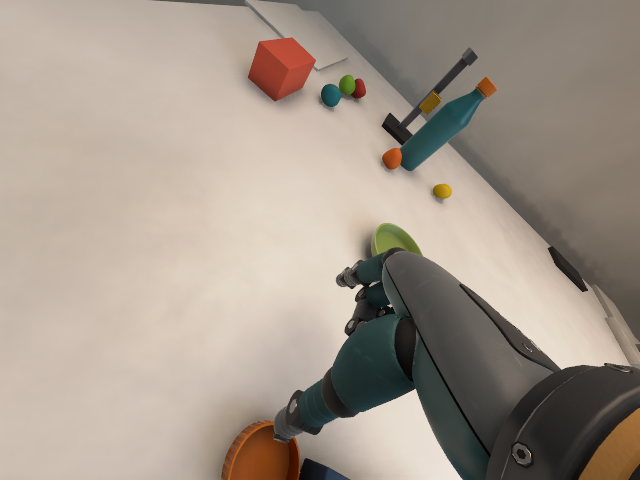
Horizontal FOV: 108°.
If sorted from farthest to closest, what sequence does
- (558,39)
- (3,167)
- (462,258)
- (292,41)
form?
(558,39), (462,258), (292,41), (3,167)

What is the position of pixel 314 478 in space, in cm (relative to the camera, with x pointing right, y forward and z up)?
(-0.4, 16.8, -17.2)

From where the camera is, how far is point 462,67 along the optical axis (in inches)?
21.25

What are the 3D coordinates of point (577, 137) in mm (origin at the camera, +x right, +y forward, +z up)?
(1039, 939, 414)

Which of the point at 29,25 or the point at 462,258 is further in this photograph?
the point at 462,258

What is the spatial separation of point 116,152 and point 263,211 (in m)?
0.149

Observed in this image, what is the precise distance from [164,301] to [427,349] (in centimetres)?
19.7

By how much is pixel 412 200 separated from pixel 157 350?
0.515m

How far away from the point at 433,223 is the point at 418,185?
0.116m

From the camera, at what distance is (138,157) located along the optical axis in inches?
9.20

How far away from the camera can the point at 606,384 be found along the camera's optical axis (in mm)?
47

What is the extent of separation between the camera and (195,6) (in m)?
0.423

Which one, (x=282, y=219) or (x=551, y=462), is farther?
(x=282, y=219)

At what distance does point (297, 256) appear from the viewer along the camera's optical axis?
0.924 feet

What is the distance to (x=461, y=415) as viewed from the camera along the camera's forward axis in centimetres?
6.0

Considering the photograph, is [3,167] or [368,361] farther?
[3,167]

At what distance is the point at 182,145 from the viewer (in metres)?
0.268

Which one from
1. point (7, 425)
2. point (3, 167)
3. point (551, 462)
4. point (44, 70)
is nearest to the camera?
point (551, 462)

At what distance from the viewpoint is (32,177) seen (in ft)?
0.593

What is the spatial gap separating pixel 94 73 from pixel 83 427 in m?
0.329

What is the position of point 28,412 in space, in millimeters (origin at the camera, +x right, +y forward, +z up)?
(-164, 131, -97)

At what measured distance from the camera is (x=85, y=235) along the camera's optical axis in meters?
0.182

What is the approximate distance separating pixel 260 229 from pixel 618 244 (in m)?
1.753
